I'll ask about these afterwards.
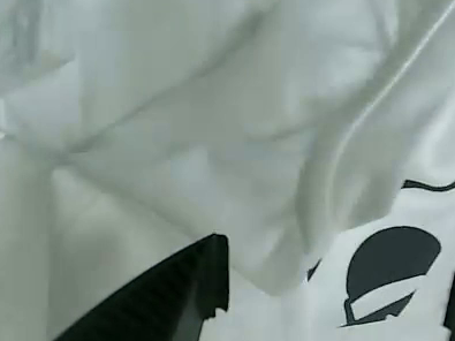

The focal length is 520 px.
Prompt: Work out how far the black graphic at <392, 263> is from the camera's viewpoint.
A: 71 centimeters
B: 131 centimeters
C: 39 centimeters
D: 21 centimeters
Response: D

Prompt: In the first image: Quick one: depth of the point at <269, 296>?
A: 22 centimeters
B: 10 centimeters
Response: A

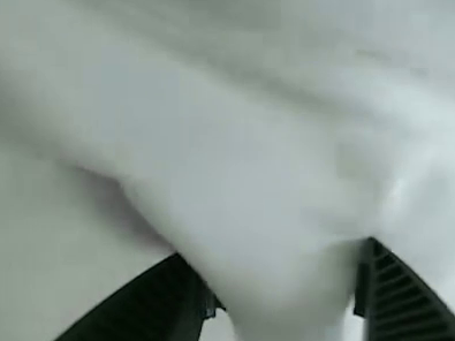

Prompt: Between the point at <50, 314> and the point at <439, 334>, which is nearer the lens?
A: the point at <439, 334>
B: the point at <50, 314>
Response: A

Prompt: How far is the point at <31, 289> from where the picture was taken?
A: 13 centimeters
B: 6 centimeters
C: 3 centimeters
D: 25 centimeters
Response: A

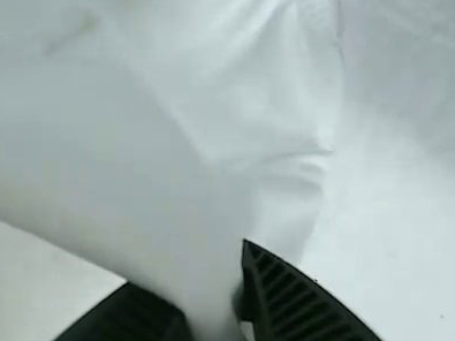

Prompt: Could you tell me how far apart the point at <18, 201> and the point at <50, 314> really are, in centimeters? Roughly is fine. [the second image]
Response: 3 centimeters

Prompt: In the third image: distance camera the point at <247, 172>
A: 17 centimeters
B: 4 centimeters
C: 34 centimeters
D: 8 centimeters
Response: A

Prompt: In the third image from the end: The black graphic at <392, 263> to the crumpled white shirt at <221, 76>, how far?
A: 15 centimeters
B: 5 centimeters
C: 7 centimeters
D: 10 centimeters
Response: D

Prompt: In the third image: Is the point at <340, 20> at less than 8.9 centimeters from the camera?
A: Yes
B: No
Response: B

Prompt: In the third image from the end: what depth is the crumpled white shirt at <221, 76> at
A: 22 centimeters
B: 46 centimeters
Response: A

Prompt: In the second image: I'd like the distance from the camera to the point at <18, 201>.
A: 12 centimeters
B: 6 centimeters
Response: A

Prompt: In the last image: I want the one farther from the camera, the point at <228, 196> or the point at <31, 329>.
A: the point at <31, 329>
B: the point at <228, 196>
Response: A

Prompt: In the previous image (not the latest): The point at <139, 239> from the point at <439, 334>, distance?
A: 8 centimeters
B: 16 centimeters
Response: A

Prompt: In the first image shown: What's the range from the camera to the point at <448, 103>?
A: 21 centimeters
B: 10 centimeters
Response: A

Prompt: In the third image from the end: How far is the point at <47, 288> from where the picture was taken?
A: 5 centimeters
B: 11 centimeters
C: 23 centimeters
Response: C

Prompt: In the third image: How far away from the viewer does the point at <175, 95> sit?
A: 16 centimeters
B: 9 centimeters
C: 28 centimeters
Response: A

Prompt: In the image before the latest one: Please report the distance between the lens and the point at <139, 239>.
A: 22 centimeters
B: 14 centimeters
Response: B

